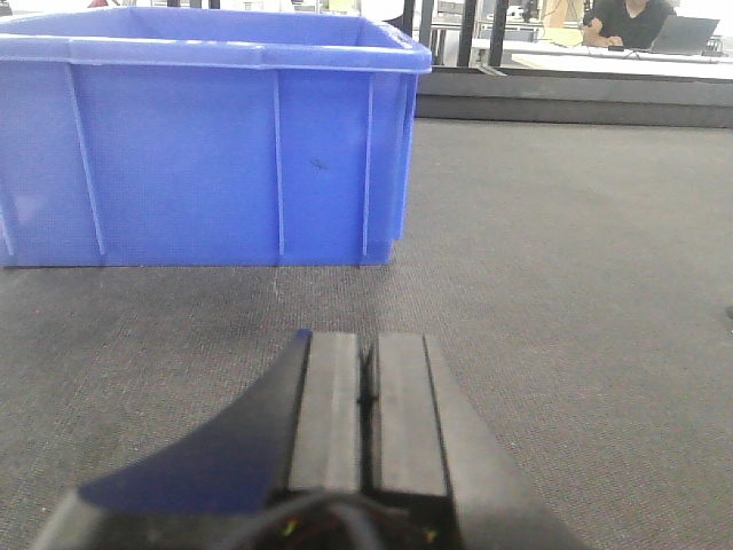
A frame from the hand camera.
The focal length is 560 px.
(1) Of the spot at pixel (641, 470) and the blue bin @ (207, 150), which is a longer way from the camera?
Solution: the blue bin @ (207, 150)
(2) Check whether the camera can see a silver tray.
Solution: no
